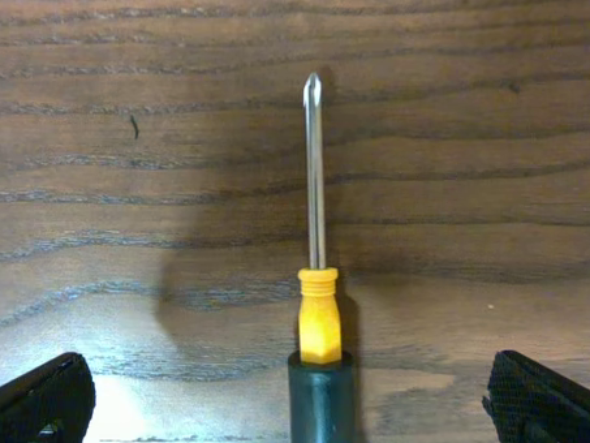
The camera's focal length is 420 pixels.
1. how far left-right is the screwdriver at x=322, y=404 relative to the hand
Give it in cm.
right: 1.0 centimetres
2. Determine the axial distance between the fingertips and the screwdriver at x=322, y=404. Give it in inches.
0.3 inches
